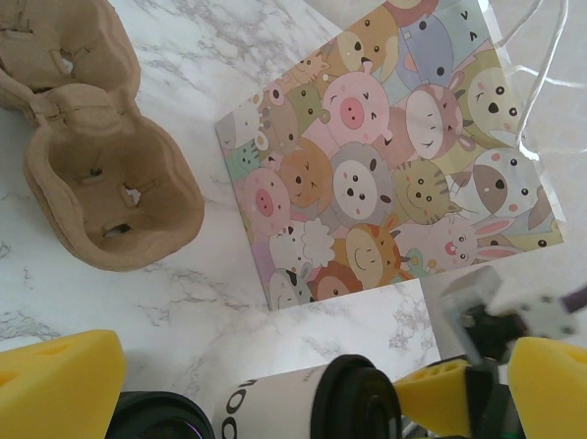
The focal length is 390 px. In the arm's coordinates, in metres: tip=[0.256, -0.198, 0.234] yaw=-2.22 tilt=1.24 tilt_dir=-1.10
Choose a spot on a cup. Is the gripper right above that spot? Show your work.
Cup: pixel (285, 421)
Where the gripper would land: (11, 398)
Offset right in the picture ≈ 0.112 m
Offset up in the picture ≈ -0.008 m
Picture right, in the arm's axes = (cos(yaw), sin(yaw)) = (cos(-2.22), sin(-2.22)) = (-0.605, -0.797)
Picture up, in the arm's axes = (-sin(yaw), cos(yaw)) = (0.797, -0.605)
Move = offset right × picture right + offset up × picture up = 0.112 × (-0.605, -0.797) + (-0.008) × (0.797, -0.605) = (-0.074, -0.084) m
Goal = tip + move = (0.256, -0.198) + (-0.074, -0.084) = (0.182, -0.282) m
Distance to move = √((-0.074)² + (-0.084)²) = 0.112 m
Lined up (within 0.02 m)? 0.112 ≥ 0.02, so no
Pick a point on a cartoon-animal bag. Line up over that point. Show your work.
Cartoon-animal bag: pixel (379, 172)
Where the gripper would land: (11, 398)
Offset right in the picture ≈ 0.150 m
Offset up in the picture ≈ 0.176 m
Picture right, in the arm's axes = (cos(yaw), sin(yaw)) = (cos(-2.22), sin(-2.22)) = (-0.605, -0.797)
Picture up, in the arm's axes = (-sin(yaw), cos(yaw)) = (0.797, -0.605)
Move = offset right × picture right + offset up × picture up = 0.150 × (-0.605, -0.797) + 0.176 × (0.797, -0.605) = (0.050, -0.226) m
Goal = tip + move = (0.256, -0.198) + (0.050, -0.226) = (0.306, -0.424) m
Distance to move = √(0.050² + (-0.226)²) = 0.231 m
Lined up to begin with (within 0.02 m)? 0.231 ≥ 0.02, so no
